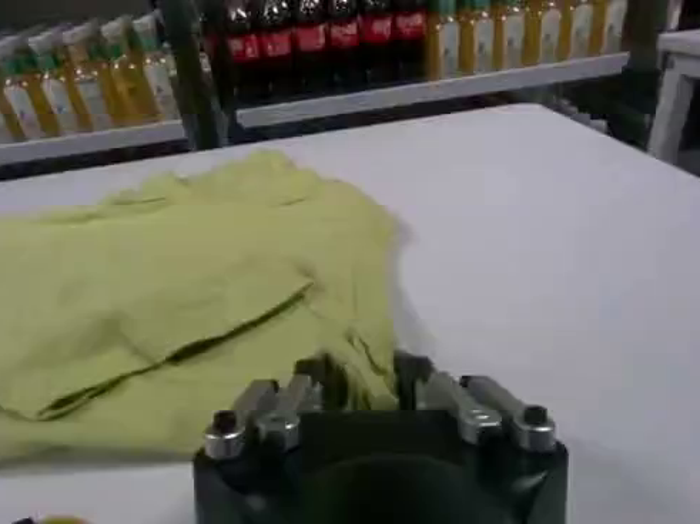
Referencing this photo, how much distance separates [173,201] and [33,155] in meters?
0.810

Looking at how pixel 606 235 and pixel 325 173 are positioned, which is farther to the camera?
pixel 325 173

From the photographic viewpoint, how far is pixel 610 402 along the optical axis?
0.661 feet

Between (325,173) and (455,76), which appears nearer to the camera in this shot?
(325,173)

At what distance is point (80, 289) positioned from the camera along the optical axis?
0.321 m

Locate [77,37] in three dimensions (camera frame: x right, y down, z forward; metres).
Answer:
(-0.564, -0.464, 0.981)

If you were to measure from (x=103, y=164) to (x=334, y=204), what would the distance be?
1046 millimetres

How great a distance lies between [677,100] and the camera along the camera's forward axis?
0.935 metres

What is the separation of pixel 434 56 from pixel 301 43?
0.292 metres

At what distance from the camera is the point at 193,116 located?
3.137 feet

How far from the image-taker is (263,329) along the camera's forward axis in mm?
266

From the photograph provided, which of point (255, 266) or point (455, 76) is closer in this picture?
point (255, 266)

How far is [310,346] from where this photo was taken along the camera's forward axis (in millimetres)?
249

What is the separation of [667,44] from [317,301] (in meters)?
0.993

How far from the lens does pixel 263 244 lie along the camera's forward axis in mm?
348

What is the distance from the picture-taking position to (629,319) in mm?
245

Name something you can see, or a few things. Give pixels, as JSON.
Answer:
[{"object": "hem", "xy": [355, 378]}]

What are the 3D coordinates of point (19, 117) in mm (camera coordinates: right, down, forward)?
(-711, -310, 1015)
